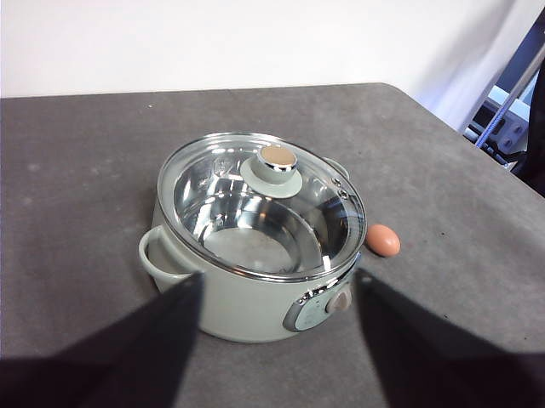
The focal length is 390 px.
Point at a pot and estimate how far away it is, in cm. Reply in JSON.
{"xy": [258, 214], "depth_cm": 53.8}
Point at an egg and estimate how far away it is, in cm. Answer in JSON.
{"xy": [381, 238], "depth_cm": 59.5}
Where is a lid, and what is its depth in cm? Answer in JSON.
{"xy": [277, 227], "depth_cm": 53.9}
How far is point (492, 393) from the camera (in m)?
0.062
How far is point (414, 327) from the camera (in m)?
0.089
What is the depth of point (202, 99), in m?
0.828
